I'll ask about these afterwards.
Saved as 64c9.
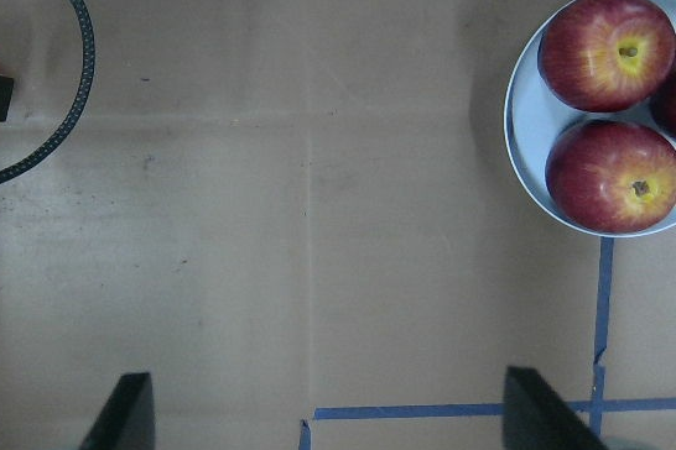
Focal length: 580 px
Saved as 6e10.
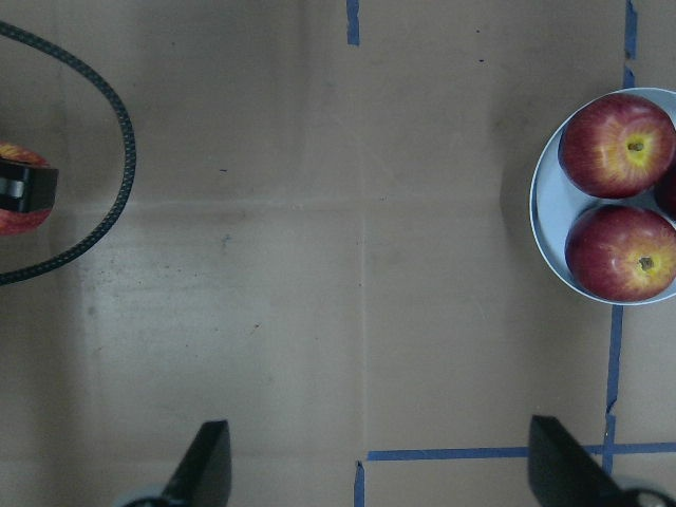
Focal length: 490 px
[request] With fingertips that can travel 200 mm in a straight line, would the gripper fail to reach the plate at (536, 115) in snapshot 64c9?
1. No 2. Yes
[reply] 2. Yes
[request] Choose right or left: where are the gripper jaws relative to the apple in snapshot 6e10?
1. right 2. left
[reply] 2. left
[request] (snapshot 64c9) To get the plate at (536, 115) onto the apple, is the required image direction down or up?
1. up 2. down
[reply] 1. up
